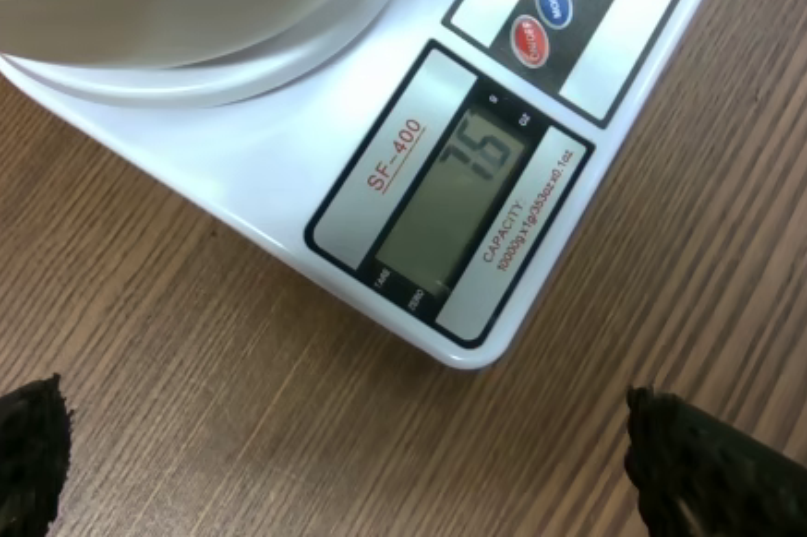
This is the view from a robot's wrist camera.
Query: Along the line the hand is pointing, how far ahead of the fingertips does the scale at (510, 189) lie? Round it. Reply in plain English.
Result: Something like 0.08 m.
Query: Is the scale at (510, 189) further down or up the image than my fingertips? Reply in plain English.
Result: In the image, the scale at (510, 189) appears further up.
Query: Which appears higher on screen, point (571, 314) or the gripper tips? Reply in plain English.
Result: In the photo, point (571, 314) appears higher than the gripper tips.
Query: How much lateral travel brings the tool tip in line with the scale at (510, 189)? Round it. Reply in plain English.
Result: For the scale at (510, 189): 0.04 m to the right.
